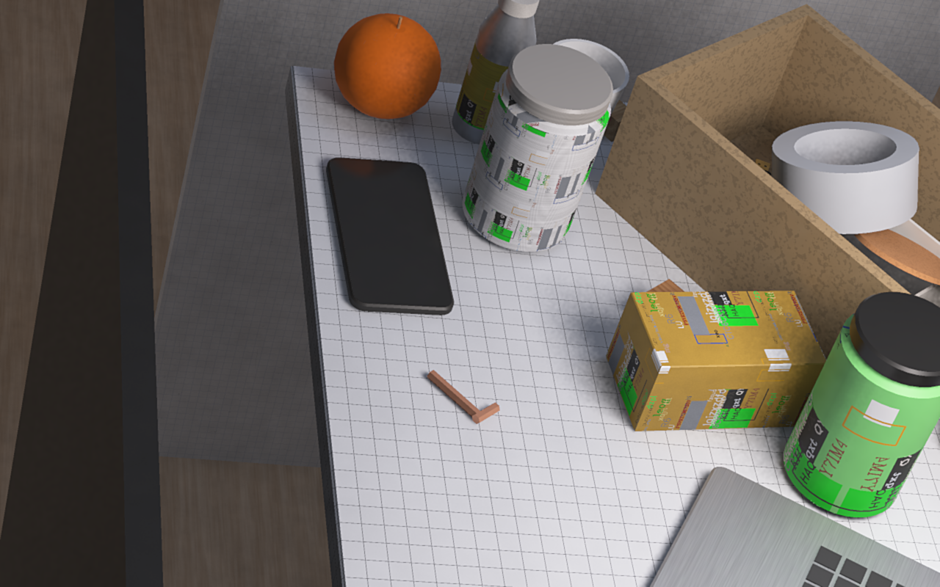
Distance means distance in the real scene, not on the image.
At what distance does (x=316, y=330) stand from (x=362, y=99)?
0.744 feet

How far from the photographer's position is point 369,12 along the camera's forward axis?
7.542 ft

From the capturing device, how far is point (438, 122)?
1.924 metres

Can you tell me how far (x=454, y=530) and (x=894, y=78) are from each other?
54.9 cm

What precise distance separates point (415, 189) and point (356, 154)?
0.060m

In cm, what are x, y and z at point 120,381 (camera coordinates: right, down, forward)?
(-20.3, 5.1, 141.9)

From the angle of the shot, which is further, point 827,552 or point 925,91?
point 925,91

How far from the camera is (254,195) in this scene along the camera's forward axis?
2.446m

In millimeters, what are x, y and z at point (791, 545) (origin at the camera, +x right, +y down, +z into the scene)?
(219, 172, 1667)

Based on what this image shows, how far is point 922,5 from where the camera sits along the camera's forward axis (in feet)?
7.779

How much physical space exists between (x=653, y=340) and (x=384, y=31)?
0.345 metres

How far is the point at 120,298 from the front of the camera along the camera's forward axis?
4.786 ft

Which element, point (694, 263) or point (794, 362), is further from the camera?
point (694, 263)

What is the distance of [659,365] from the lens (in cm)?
168.6

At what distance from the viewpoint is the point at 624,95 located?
240.9cm

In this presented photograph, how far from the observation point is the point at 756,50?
191.5 cm

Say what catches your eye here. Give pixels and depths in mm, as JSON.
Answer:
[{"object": "jar", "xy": [869, 407], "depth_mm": 1640}, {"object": "box", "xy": [714, 359], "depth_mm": 1700}]

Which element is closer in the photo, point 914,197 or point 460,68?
point 914,197
